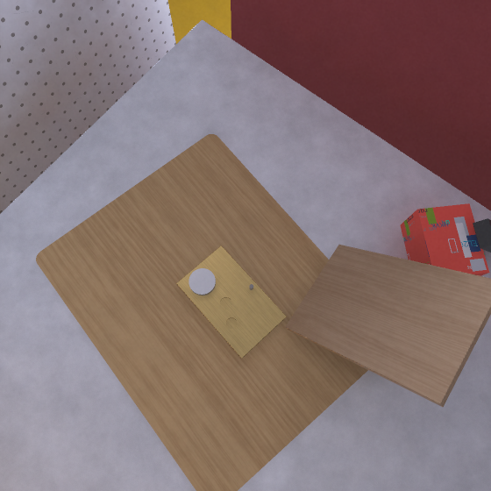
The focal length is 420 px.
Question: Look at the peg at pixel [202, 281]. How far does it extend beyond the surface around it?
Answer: 0.011 metres.

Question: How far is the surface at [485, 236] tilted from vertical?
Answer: 45 degrees.

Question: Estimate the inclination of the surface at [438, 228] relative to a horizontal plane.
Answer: 0 degrees.

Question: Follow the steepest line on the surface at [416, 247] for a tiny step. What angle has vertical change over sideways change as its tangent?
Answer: 90 degrees.

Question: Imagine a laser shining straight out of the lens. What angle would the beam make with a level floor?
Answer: 73 degrees.

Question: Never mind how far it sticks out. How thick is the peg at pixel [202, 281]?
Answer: 0.042 metres.

